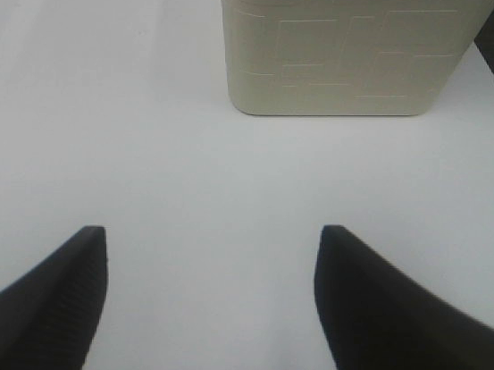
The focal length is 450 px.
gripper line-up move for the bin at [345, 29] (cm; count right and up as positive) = [10.7, 3.1]
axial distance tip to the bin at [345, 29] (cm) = 24.5
